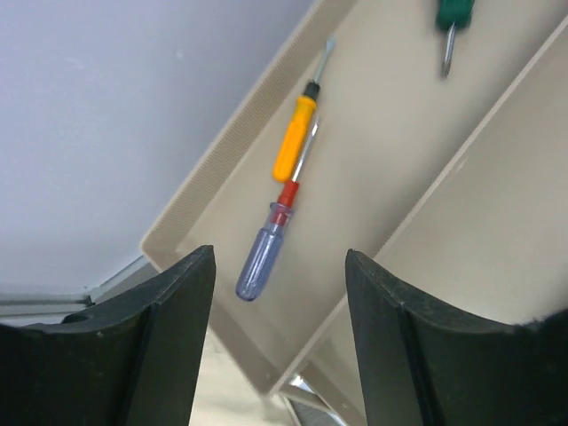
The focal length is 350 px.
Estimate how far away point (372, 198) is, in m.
0.27
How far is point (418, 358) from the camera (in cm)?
6.9
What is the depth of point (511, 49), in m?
0.24
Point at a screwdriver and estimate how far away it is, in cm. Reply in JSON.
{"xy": [264, 248], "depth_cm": 28.2}
